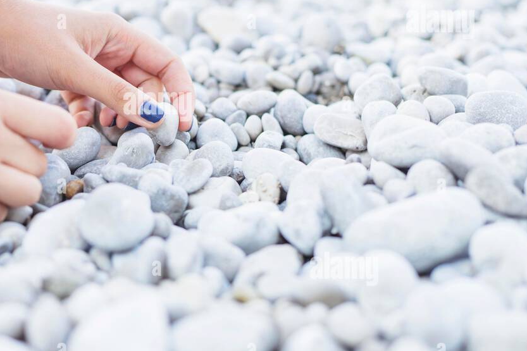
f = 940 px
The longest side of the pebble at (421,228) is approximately 8.0 centimetres.
